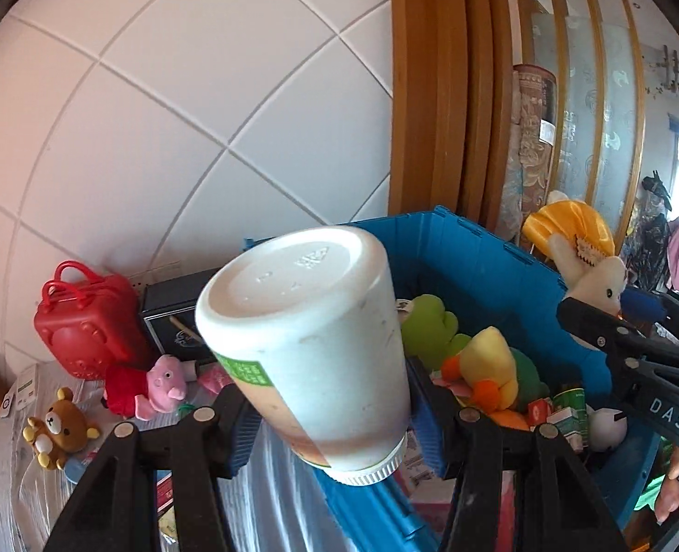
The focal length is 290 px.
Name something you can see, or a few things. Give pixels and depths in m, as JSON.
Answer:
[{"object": "dark box", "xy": [173, 316], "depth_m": 0.490}, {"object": "pink pig doll", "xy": [151, 386], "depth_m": 0.434}, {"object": "yellow plush duck", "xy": [492, 366], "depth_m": 0.302}, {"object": "green plush toy", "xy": [428, 325], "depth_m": 0.468}, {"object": "white plastic bottle", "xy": [307, 354], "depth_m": 0.059}, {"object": "blue crate", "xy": [488, 256], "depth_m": 0.461}]

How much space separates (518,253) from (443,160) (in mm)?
434

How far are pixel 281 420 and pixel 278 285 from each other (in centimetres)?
3.9

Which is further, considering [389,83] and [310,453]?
[389,83]

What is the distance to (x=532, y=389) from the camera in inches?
12.35

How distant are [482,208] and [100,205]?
3.858 feet

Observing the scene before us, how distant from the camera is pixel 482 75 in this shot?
0.623 m

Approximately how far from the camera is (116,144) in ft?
1.417

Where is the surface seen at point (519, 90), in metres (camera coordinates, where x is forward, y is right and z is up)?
(0.778, 0.714, 0.745)

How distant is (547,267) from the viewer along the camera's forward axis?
356 mm

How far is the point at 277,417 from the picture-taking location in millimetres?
73

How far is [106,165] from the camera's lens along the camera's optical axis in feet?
1.442

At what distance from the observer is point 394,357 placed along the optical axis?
0.078 metres

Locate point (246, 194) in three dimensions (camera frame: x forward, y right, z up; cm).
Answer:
(65.5, -22.9, 20.3)

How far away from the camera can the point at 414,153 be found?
706mm

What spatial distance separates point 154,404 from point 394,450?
538 mm

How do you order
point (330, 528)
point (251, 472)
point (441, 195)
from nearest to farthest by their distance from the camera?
point (330, 528), point (251, 472), point (441, 195)

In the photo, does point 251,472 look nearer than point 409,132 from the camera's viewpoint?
Yes
